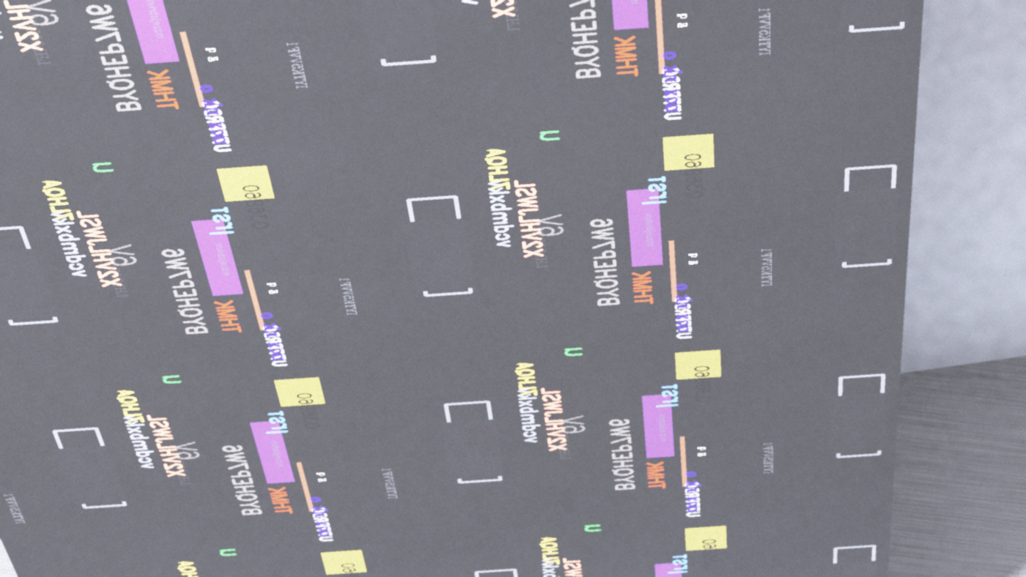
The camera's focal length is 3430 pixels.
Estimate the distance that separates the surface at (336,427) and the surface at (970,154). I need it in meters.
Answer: 0.162 m
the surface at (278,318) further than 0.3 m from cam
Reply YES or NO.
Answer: YES
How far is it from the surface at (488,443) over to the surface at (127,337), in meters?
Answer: 0.082 m
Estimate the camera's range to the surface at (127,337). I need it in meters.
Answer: 0.635 m
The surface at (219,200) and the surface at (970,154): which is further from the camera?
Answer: The surface at (970,154)
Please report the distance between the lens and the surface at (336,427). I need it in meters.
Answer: 0.670 m
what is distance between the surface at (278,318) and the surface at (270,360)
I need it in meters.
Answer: 0.016 m
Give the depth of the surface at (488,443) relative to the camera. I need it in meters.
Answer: 0.678 m
